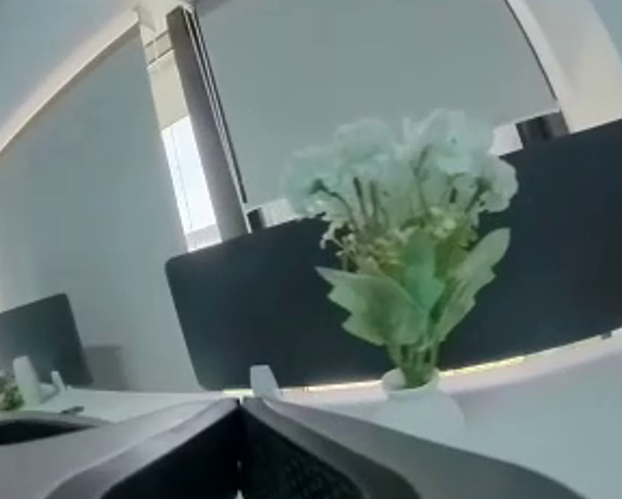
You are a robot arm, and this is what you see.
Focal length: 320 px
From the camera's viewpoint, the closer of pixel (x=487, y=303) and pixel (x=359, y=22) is pixel (x=487, y=303).
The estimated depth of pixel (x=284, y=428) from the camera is 8.0 cm.
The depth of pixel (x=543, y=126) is 60.0 cm.
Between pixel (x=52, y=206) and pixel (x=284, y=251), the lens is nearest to pixel (x=284, y=251).
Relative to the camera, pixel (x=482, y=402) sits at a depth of 33.2 cm.
